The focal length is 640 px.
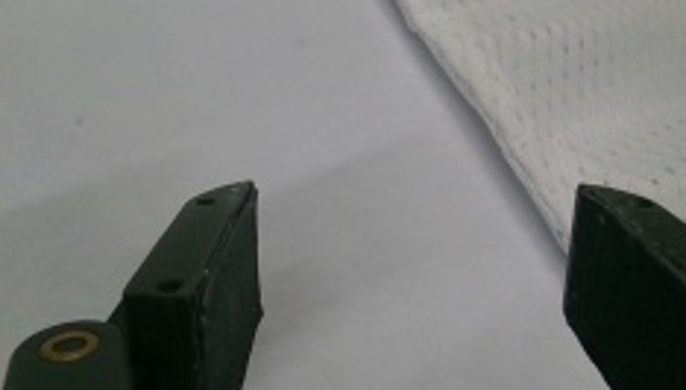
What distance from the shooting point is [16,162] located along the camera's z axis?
127mm

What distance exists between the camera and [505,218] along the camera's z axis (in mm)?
160

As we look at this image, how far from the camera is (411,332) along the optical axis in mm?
141

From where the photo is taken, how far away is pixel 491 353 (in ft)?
0.475

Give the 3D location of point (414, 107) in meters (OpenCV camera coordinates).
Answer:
(0.018, -0.022, 0.165)

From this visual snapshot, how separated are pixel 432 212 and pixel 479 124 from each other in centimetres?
3.1

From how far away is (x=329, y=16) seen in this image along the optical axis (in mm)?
167

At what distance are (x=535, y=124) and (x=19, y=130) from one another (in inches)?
4.91

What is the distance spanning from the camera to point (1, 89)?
0.433 feet

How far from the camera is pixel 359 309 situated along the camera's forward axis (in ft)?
0.456

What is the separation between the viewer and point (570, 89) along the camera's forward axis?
181mm

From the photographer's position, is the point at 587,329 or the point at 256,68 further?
the point at 256,68

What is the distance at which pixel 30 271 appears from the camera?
0.120 m

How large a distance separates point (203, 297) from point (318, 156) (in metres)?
0.081

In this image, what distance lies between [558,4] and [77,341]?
0.562 ft

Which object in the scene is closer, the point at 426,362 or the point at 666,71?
the point at 426,362

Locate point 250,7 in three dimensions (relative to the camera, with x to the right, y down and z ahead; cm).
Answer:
(-2.3, -4.6, 16.0)

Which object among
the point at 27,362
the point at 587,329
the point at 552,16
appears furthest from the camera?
the point at 552,16

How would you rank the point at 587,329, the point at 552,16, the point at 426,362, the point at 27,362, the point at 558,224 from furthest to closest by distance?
1. the point at 552,16
2. the point at 558,224
3. the point at 426,362
4. the point at 587,329
5. the point at 27,362

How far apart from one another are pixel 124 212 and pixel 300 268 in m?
0.038

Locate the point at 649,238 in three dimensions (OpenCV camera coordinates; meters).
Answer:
(0.040, 0.006, 0.082)

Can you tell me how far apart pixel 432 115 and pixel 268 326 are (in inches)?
2.76

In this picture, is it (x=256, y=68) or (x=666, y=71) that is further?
(x=666, y=71)
